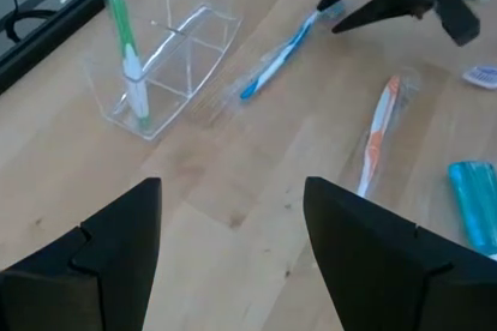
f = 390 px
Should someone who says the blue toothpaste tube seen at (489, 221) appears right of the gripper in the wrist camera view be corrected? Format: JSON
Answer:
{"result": "no"}
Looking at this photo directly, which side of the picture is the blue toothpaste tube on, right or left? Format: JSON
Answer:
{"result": "right"}
